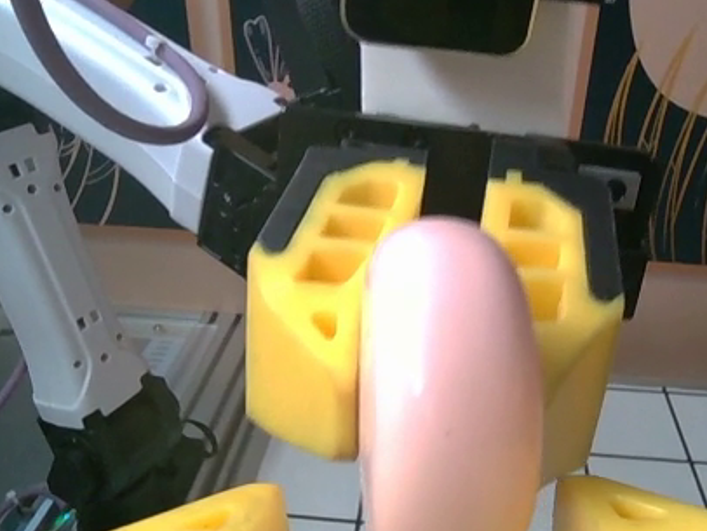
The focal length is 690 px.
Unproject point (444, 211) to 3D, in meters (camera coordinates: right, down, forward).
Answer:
(0.023, -0.013, 0.170)

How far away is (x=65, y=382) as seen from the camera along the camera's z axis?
464mm

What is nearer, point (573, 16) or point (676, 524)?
point (676, 524)

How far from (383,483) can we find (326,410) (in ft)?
0.10

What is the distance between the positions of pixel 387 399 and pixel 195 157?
0.23 m

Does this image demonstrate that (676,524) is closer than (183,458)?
Yes

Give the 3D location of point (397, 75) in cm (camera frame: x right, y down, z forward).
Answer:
(1.2, -4.8, 17.5)

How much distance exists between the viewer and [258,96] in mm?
318

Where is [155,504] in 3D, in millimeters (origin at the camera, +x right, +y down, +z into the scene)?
(-150, 182, 537)

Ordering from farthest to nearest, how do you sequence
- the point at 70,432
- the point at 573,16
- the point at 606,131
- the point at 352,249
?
1. the point at 606,131
2. the point at 70,432
3. the point at 573,16
4. the point at 352,249

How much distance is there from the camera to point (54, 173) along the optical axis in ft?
1.40

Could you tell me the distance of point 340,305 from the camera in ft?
0.37

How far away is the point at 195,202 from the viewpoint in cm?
29.8

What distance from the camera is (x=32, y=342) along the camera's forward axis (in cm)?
45.8

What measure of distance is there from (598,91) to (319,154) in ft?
1.91

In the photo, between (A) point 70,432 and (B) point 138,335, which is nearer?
(A) point 70,432

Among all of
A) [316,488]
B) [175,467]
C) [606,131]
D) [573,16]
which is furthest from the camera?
[606,131]

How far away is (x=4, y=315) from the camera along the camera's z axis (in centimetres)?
84.6

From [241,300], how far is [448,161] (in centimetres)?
69.3

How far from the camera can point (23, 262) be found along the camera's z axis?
42.8 centimetres

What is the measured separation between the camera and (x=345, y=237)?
0.13 metres

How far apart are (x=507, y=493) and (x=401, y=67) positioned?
12.5 centimetres

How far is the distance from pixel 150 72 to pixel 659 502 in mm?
285
